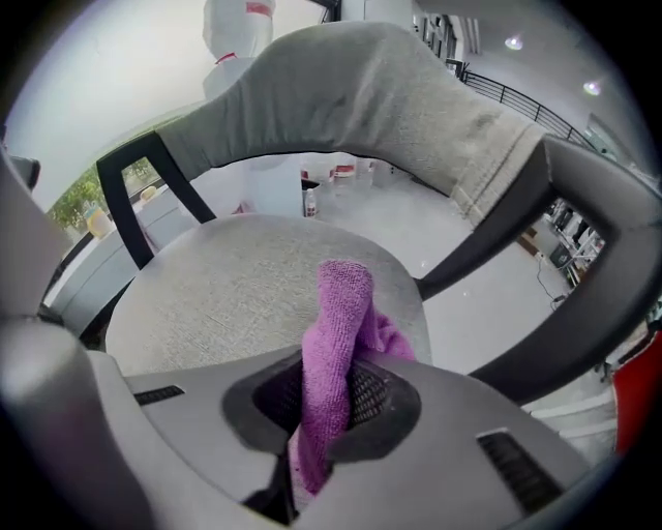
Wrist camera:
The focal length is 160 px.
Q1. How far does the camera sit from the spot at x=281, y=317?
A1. About 14.5 centimeters.

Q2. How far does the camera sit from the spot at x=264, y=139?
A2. About 24.1 centimeters.

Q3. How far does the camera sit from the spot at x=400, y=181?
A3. About 158.9 centimeters.

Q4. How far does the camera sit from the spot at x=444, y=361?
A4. About 49.5 centimeters.

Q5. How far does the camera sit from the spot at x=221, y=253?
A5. About 20.2 centimeters.

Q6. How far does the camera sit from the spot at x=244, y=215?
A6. About 27.7 centimeters.

